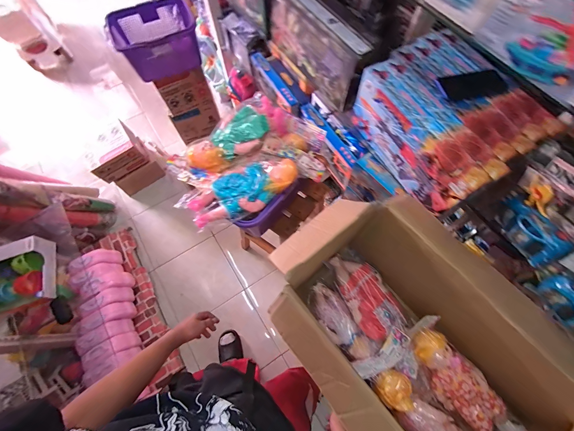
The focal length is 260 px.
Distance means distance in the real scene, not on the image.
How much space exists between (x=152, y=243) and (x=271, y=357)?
3.087ft

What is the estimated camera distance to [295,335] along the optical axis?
570 millimetres

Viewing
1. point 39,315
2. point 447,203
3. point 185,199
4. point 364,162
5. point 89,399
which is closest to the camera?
point 89,399

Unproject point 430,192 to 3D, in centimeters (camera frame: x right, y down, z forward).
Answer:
(36.8, -5.9, 67.8)

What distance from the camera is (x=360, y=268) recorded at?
79.1cm

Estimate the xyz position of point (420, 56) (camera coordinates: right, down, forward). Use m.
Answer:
(0.355, -0.423, 0.703)

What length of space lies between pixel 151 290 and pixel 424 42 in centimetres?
161.9

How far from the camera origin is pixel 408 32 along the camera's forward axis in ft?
2.63

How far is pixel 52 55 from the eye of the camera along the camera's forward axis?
6.646 ft

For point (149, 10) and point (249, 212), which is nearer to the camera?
point (249, 212)

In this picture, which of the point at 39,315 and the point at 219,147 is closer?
the point at 219,147

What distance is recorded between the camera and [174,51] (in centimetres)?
127.2

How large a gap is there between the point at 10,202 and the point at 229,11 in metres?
1.34

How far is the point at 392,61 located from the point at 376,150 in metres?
0.24

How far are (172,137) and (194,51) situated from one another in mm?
667

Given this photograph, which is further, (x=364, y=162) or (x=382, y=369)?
(x=364, y=162)

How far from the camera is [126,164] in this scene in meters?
1.54

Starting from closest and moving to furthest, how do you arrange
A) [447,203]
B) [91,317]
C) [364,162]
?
[447,203], [364,162], [91,317]

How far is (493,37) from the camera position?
0.41 meters

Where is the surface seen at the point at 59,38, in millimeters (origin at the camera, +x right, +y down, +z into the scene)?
(-1741, -1355, 2014)

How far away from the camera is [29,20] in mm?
1872

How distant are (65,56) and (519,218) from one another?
9.680 ft

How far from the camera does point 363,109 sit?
805 millimetres
